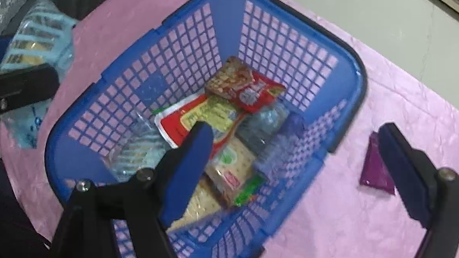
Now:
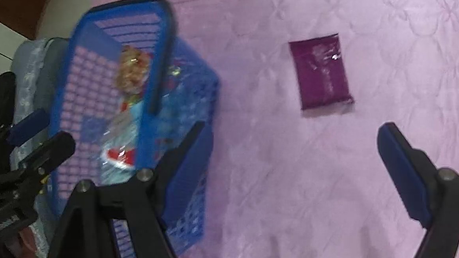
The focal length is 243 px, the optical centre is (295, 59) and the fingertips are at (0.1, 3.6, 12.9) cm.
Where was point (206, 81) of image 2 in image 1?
[298, 123]
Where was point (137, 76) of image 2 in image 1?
[229, 85]
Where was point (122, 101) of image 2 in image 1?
[202, 92]
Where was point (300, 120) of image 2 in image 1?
[354, 190]
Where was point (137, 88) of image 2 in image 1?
[227, 95]
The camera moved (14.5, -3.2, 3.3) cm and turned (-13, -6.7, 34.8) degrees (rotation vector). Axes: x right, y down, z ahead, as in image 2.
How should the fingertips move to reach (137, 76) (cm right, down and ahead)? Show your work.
In image 1: (229, 85)
Lens distortion: too large to triangulate
Depth: about 22.0 cm
Right of the camera: about -17.0 cm
Down from the camera: about 1.8 cm
From the fingertips = (right, down, depth) - fingertips = (-17.0, 1.8, 22.0) - (0.1, 3.6, 12.9) = (-17.1, -1.8, 9.1) cm
Between the fingers? no
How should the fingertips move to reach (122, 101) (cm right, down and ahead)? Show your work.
In image 1: (202, 92)
Lens distortion: too large to triangulate
Depth: about 24.3 cm
Right of the camera: about -21.6 cm
Down from the camera: about 5.2 cm
From the fingertips = (right, down, depth) - fingertips = (-21.6, 5.2, 24.3) - (0.1, 3.6, 12.9) = (-21.7, 1.6, 11.4) cm
Between the fingers? no
